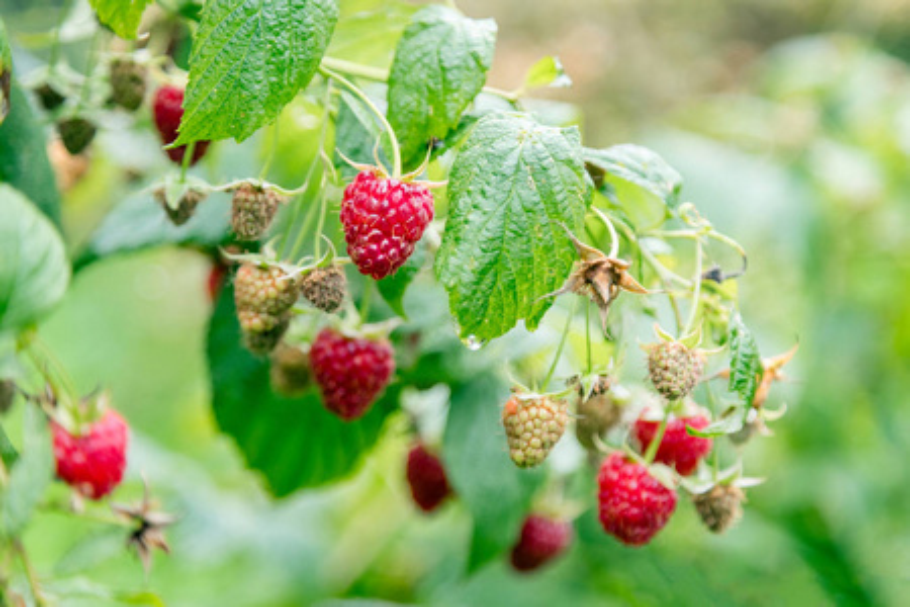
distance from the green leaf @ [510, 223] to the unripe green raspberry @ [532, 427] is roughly 5.0 cm
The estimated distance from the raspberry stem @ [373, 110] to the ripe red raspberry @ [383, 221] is 3.9 cm.
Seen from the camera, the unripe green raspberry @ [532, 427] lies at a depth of 33.2 cm.
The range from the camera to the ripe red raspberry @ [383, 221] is 31.2 cm.
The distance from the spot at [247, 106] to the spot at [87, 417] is 10.6 cm.
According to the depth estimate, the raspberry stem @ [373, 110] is 34.0 cm from the camera.
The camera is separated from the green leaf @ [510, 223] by 30.9 cm.
